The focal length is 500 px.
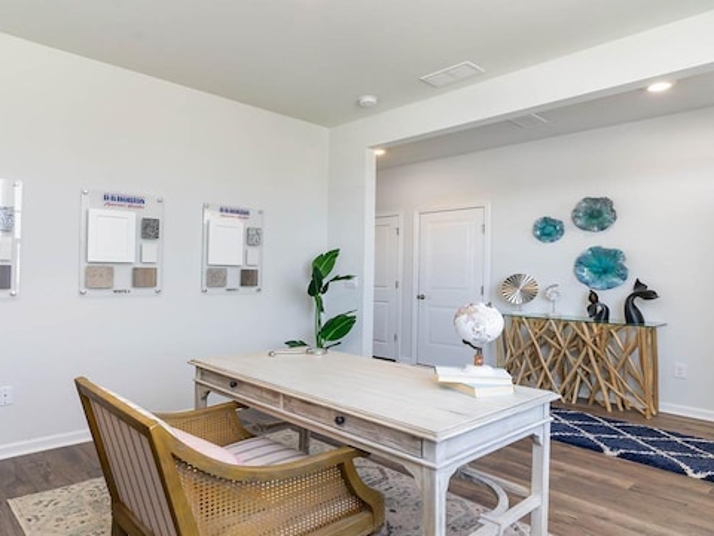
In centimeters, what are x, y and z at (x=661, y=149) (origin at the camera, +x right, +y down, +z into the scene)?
(258, -100, 409)

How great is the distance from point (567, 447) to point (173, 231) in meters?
3.11

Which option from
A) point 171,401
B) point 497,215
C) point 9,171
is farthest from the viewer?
point 497,215

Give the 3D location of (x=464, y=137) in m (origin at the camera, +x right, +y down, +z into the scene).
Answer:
(1.06, -1.28, 4.82)

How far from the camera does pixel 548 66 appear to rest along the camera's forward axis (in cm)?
309

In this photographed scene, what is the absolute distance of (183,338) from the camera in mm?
3709

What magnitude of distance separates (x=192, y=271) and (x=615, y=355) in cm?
355

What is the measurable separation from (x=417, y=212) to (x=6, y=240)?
4131 millimetres

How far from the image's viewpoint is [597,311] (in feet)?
13.9

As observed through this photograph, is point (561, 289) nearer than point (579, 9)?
No

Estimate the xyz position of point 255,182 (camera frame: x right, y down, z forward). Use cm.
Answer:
(-83, -70, 412)

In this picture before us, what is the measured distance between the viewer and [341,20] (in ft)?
8.75

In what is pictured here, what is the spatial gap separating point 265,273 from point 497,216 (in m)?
2.54

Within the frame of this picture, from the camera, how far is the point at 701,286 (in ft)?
12.7

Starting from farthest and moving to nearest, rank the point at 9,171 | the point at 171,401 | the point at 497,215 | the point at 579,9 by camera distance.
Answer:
the point at 497,215
the point at 171,401
the point at 9,171
the point at 579,9

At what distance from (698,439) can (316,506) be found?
3.06m

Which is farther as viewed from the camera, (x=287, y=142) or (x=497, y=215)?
(x=497, y=215)

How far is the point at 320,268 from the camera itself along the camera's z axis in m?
4.17

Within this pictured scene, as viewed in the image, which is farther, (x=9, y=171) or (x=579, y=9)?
(x=9, y=171)

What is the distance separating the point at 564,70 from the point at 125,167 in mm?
2932

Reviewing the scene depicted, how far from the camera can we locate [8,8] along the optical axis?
2.69m

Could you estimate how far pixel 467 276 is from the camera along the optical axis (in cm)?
544

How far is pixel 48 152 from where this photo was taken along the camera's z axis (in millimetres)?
3138
